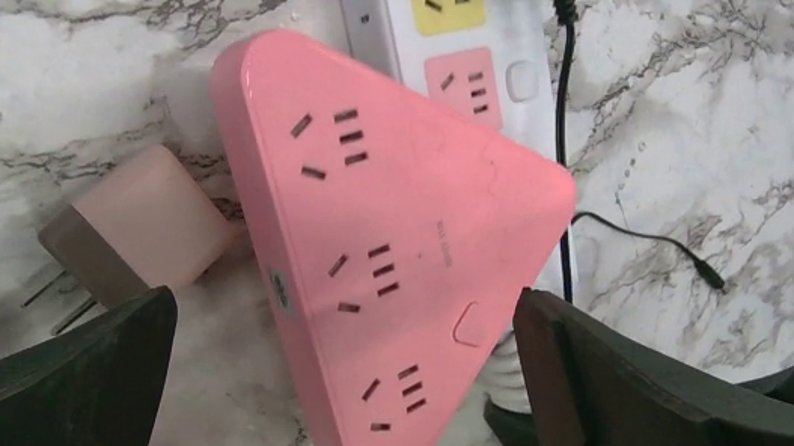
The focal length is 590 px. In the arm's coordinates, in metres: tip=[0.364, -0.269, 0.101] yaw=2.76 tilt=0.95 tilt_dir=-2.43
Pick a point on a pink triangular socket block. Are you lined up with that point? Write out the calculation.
Pink triangular socket block: at (378, 268)
Going straight down, the gripper lands at: (308, 290)
Offset right in the picture ≈ 0.022 m
Offset up in the picture ≈ 0.005 m
Picture right, in the arm's axes = (cos(yaw), sin(yaw)) = (cos(2.76), sin(2.76)) = (-0.928, 0.372)
Picture up, in the arm's axes = (-sin(yaw), cos(yaw)) = (-0.372, -0.928)
Move = offset right × picture right + offset up × picture up = 0.022 × (-0.928, 0.372) + 0.005 × (-0.372, -0.928) = (-0.022, 0.004) m
Goal = tip + move = (0.364, -0.269) + (-0.022, 0.004) = (0.342, -0.265) m
Distance to move = √((-0.022)² + 0.004²) = 0.022 m
Lined up (within 0.02 m)? 0.022 ≥ 0.02, so no
